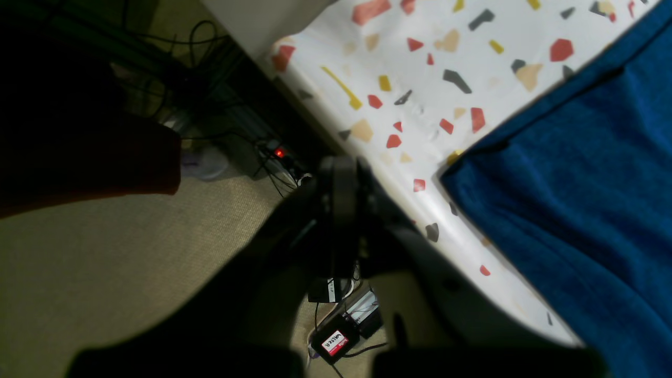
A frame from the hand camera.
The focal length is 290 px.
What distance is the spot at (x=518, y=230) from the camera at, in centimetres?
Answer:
16.8
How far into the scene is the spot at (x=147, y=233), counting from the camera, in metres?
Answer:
1.020
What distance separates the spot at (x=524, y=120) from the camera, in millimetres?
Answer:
168
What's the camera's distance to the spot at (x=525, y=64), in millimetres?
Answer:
165
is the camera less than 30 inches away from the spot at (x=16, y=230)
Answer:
No.
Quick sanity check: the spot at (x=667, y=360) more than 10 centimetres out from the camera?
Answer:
Yes.
